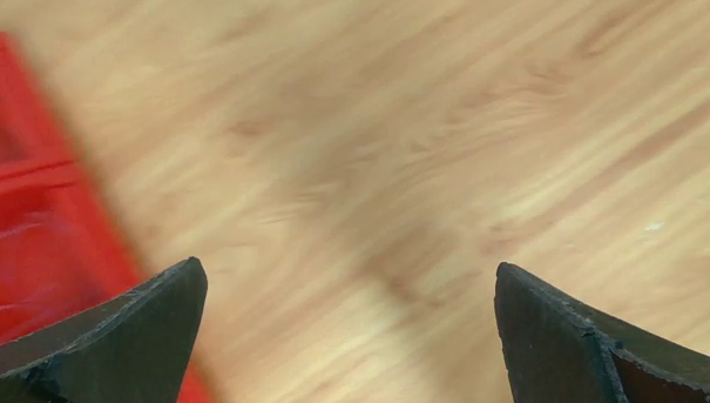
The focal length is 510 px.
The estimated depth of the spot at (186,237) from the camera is 42.3 centimetres.
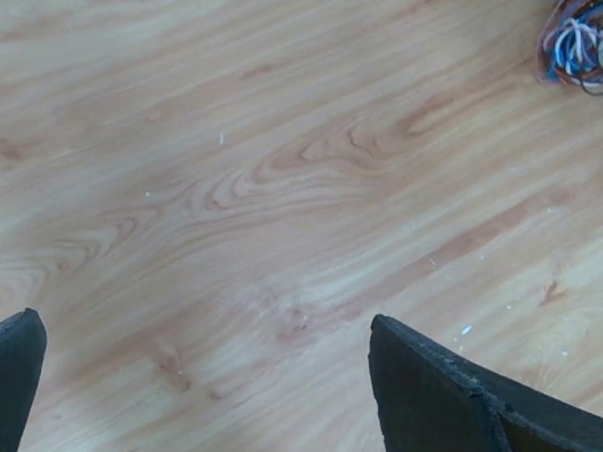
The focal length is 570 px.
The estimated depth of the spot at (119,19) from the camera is 39.1 centimetres.
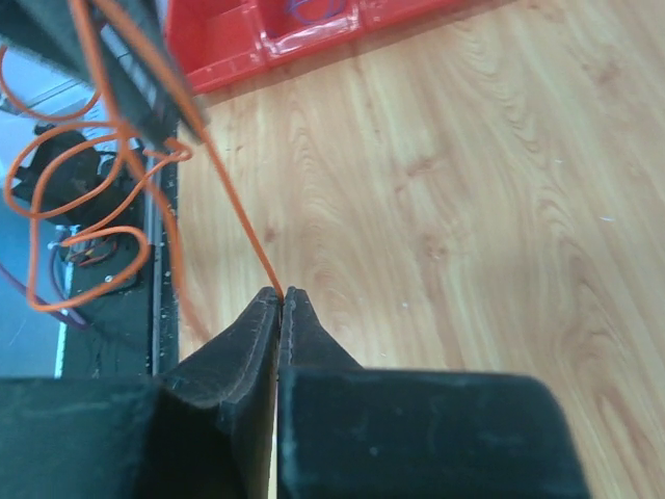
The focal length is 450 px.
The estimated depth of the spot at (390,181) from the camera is 45.1 centimetres.
